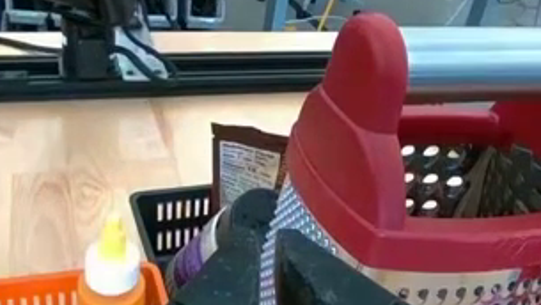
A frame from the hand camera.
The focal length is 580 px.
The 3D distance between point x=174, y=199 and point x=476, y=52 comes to ten inches.
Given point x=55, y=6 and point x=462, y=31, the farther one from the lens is point x=55, y=6.
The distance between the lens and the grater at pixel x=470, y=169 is eleven inches.
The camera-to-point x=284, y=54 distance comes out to twenty-nine inches.
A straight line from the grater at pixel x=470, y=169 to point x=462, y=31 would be four inches long.
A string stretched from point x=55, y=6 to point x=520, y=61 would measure nineteen inches.
